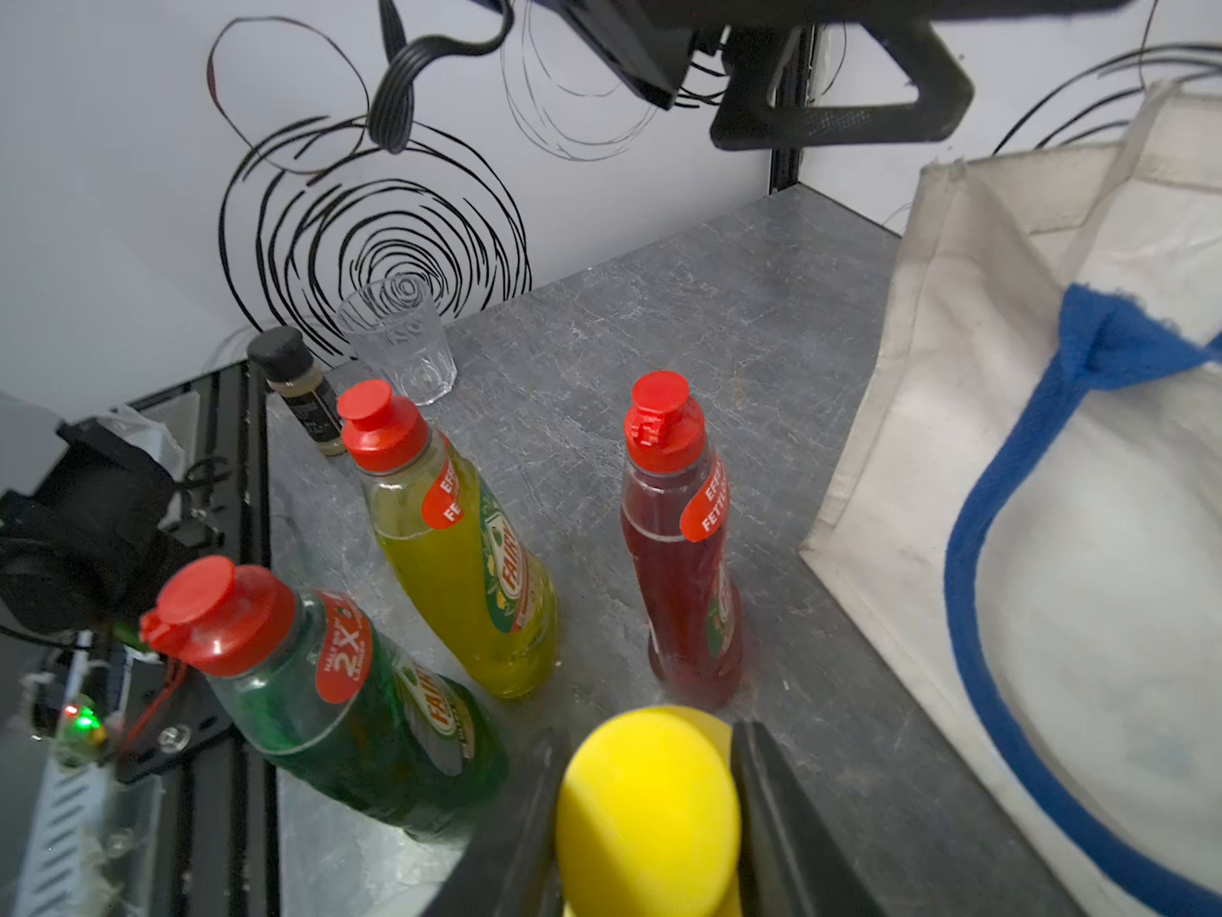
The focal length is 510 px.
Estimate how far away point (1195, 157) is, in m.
0.214
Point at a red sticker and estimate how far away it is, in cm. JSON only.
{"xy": [345, 657], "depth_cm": 18.0}
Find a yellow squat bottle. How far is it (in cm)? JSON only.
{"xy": [477, 584], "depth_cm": 24.8}
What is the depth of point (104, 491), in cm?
29.0
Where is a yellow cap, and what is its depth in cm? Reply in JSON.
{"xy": [645, 804], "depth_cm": 7.5}
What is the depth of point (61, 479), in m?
0.277
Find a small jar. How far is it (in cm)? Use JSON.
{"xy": [279, 351], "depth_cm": 40.3}
